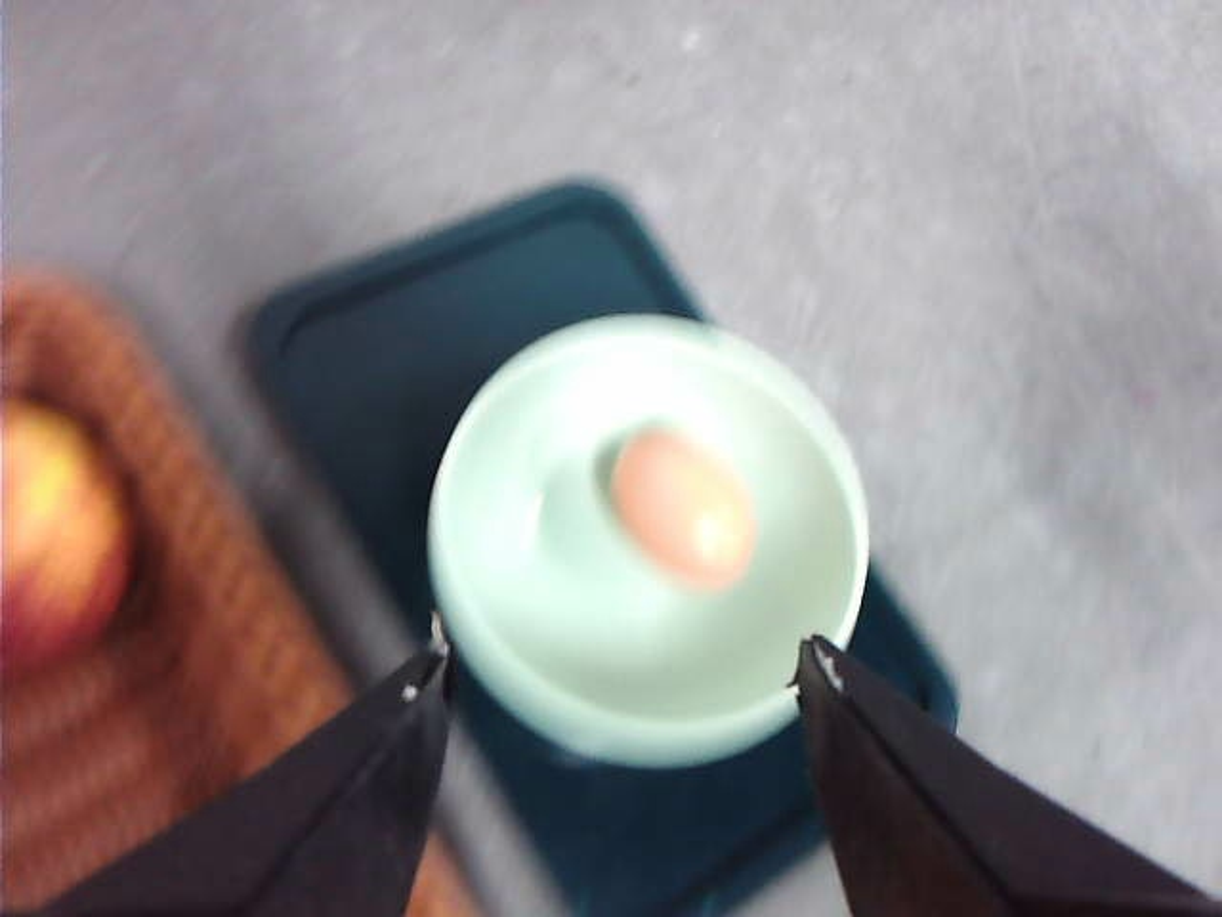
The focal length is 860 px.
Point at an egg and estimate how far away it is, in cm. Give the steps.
Pixel: (680, 505)
Opposite edges: (623, 447), (746, 570)
Size in pixels = √((746 − 623)² + (570 − 447)²) = 174 px
Actual size ≈ 6.4 cm
Depth = focal length × actual size / size in pixels = 860 × 6.4 / 174 = 31.6 cm
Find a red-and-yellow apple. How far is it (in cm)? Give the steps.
Pixel: (65, 533)
Opposite edges: (66, 417), (66, 652)
Size in pixels = 652 − 417 = 235 px
Actual size ≈ 6.5 cm
Depth = focal length × actual size / size in pixels = 860 × 6.5 / 235 = 23.8 cm
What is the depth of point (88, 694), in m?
0.265
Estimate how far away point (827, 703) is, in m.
0.110
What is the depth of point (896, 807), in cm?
9.0
